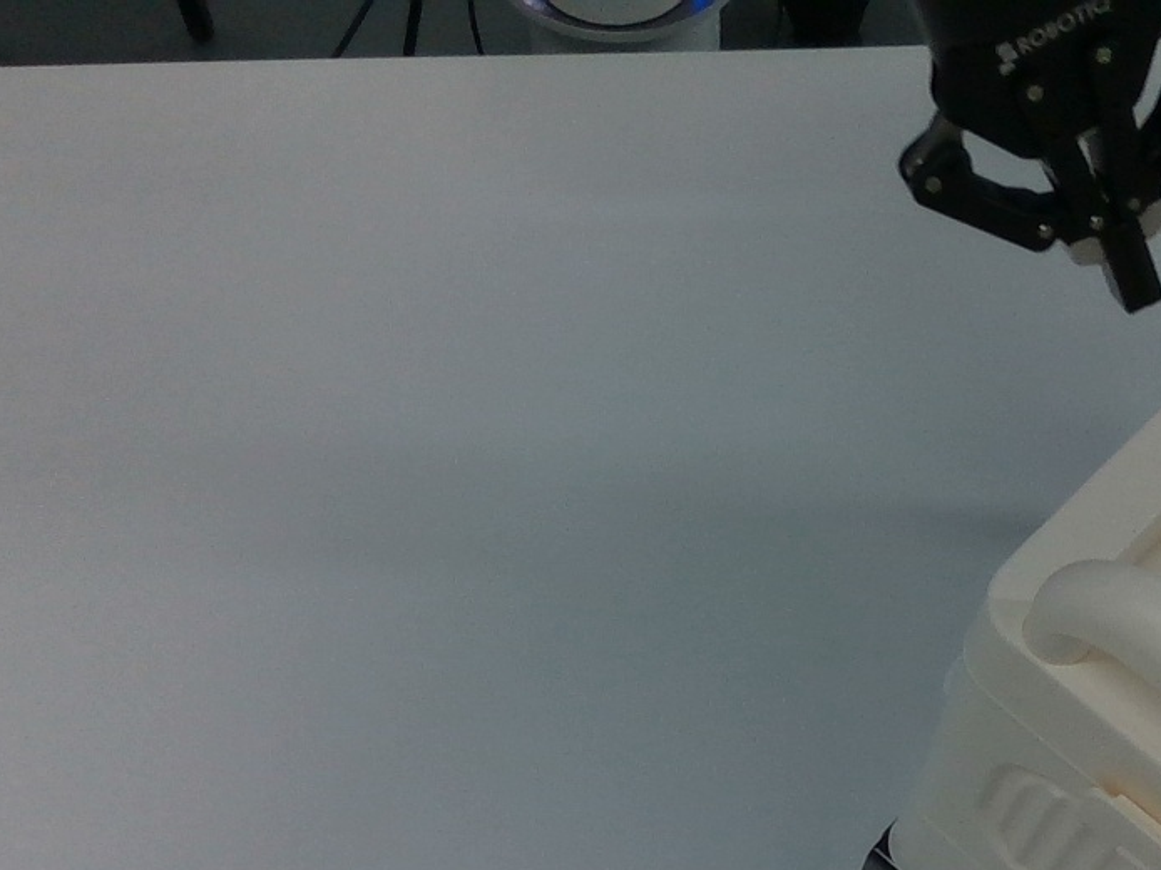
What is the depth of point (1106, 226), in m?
0.546
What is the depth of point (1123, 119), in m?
0.512
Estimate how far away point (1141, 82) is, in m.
0.511
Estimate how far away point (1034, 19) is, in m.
0.468
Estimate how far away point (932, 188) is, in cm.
52.4
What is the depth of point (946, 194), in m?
0.526
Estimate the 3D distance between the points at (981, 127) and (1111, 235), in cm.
6.7
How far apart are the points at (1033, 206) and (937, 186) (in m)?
0.042
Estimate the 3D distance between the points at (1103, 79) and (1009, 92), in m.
0.031
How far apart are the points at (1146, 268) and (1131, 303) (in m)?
0.014
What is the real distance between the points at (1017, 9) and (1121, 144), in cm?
7.3
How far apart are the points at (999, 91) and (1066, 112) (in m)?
0.026
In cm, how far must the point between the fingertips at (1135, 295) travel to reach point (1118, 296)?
1.2
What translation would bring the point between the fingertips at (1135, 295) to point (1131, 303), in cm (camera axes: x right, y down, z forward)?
-0.4, 0.5, -1.0
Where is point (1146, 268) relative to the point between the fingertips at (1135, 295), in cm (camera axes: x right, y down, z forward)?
0.0, -0.6, -1.8
